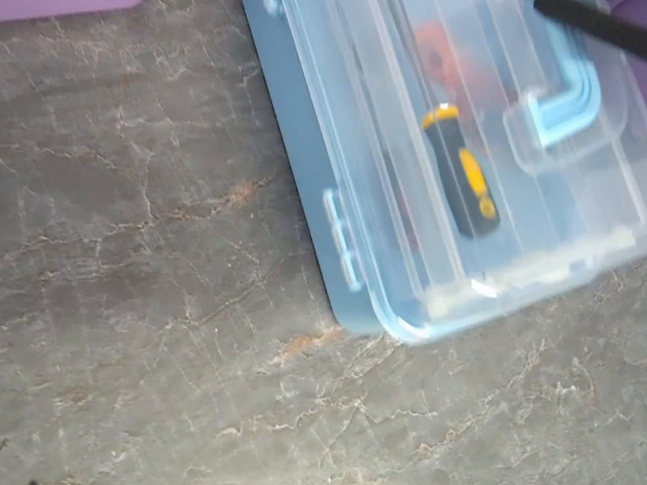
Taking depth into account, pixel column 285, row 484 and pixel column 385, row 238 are 15.4 cm apart.
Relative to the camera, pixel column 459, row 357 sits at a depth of 32.7 cm.
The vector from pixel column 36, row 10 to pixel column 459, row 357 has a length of 34.7 cm.
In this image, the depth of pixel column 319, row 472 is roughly 26.6 cm.
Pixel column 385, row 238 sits 21.1 cm from the camera.
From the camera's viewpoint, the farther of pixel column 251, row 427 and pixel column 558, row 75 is pixel column 251, row 427.
